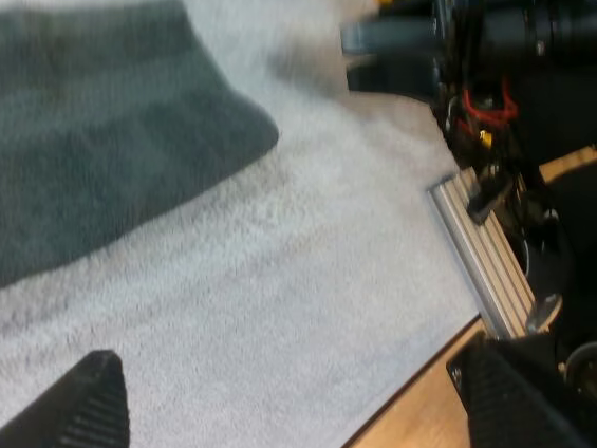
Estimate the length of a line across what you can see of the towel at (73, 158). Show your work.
Actual size: about 14.2 cm
Edges: (17, 10), (106, 243)
Size in pixels = sqrt((106 - 17)^2 + (243 - 10)^2) = 249 px
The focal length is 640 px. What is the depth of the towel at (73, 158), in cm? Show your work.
Distance = focal length * actual size / size in pixels = 640 * 14.2 / 249 = 36.5 cm
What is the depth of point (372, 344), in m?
0.48
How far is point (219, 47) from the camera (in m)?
0.47
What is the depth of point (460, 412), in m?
0.53
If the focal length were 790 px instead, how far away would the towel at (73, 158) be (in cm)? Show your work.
Distance = focal length * actual size / size in pixels = 790 * 14.2 / 249 = 45.1 cm
